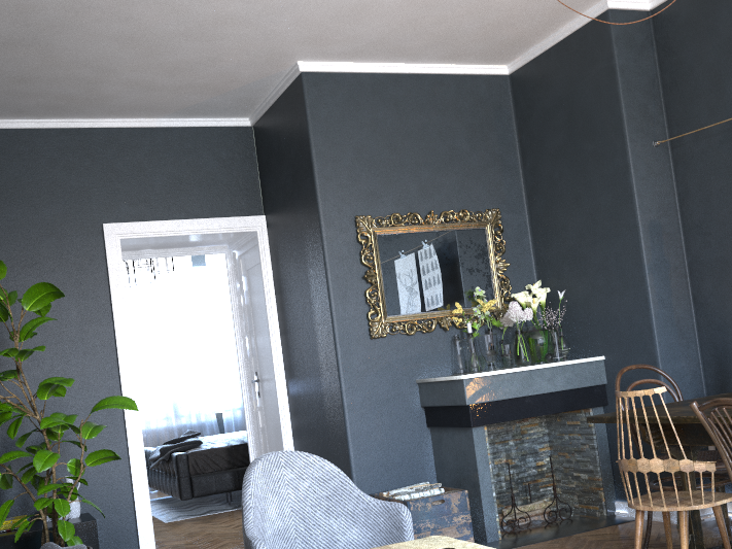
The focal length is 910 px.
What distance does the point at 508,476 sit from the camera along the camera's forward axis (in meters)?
5.81

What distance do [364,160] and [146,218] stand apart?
165cm

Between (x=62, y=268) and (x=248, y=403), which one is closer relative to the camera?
(x=62, y=268)

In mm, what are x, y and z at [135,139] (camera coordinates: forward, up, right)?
(6423, 931, -1597)

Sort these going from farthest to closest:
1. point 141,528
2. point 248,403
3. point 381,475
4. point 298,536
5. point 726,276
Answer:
1. point 248,403
2. point 141,528
3. point 381,475
4. point 726,276
5. point 298,536

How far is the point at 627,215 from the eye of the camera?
207 inches

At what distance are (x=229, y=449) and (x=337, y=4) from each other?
457 cm

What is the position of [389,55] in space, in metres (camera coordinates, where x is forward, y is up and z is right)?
(5.78, 1.37, 0.15)

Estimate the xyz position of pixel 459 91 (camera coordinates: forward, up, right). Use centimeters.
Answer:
(614, 122, 62)

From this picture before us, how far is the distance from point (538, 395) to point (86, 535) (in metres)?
2.82

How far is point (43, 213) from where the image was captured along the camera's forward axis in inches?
241

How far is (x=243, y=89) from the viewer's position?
6079 mm

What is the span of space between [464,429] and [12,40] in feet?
10.6

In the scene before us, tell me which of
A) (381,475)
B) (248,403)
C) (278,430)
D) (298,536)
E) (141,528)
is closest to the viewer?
(298,536)

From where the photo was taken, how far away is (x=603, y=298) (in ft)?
18.1

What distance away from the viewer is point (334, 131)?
5752 millimetres

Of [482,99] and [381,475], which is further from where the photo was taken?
[482,99]

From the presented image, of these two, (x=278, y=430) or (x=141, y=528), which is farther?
(x=278, y=430)

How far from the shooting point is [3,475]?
5.05 metres

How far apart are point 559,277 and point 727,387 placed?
1319 millimetres

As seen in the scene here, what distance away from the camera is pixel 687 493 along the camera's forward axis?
378 cm

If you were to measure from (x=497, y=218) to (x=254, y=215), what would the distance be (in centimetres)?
178

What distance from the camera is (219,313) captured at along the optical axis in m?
11.1
